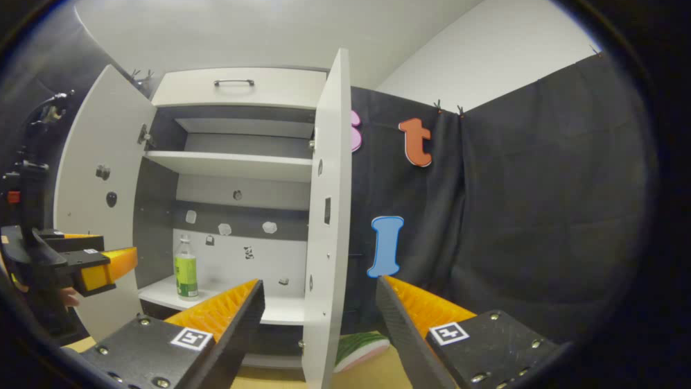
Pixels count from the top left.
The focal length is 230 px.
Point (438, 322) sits 8.6 centimeters from the camera.
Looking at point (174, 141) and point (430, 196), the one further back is point (430, 196).
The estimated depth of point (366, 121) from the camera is 94.3 centimeters.
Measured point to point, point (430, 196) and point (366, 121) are 49.7 centimeters apart.
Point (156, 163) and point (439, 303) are 76.0 centimeters apart.
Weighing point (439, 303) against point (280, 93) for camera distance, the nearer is point (439, 303).
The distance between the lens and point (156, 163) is 49.1 centimeters.
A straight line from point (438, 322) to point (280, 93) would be 61.5 centimeters long.
